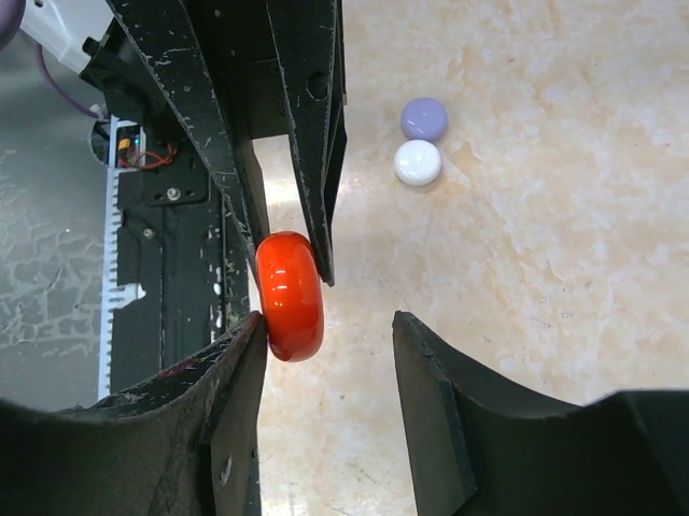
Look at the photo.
point (425, 227) compared to point (186, 381), nearer: Point (186, 381).
3D dist point (476, 337) to point (41, 262): 0.466 m.
distance from point (219, 330) to point (425, 227): 0.237 m.
depth to point (476, 337): 0.407 m.
point (173, 361) vs point (261, 201) farther: Point (173, 361).
